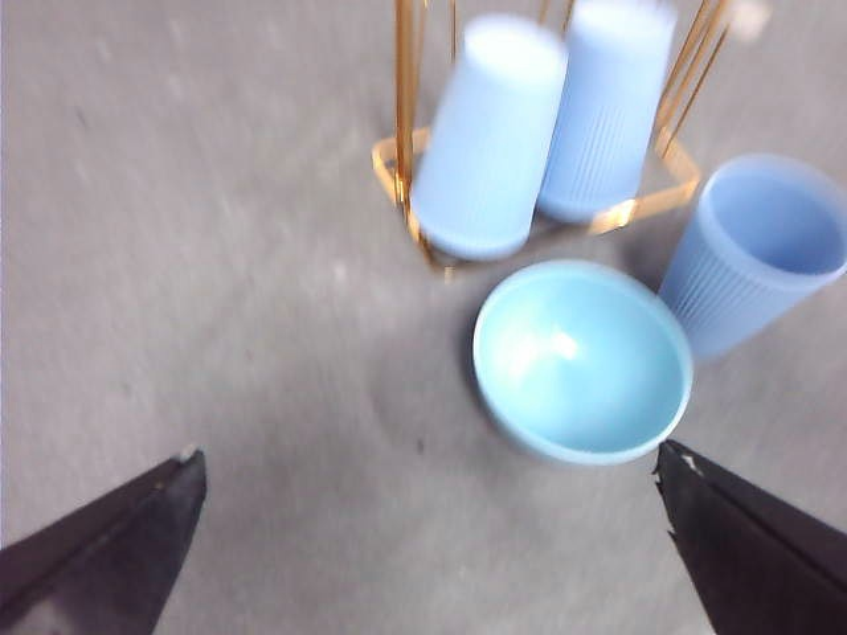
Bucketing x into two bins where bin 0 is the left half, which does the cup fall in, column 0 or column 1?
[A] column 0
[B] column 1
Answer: [B]
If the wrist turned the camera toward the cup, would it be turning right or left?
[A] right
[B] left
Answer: [A]
